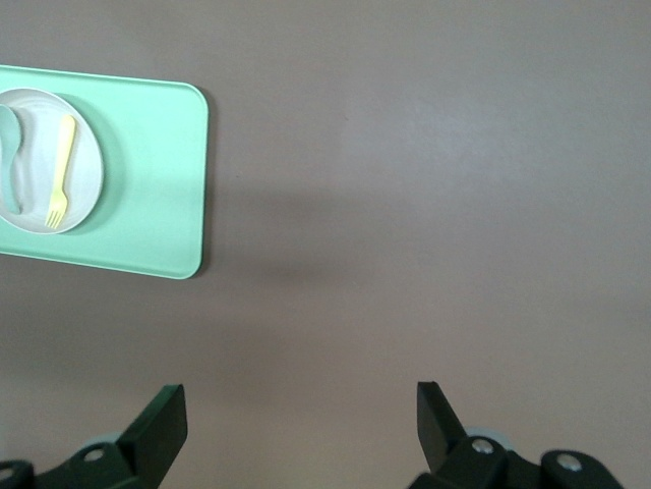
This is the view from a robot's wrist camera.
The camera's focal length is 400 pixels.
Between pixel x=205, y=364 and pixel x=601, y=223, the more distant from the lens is pixel x=205, y=364.
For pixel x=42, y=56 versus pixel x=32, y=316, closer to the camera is pixel x=42, y=56.
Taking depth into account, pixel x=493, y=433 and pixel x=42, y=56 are 816 millimetres apart.
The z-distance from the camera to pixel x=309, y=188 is 521 millimetres.
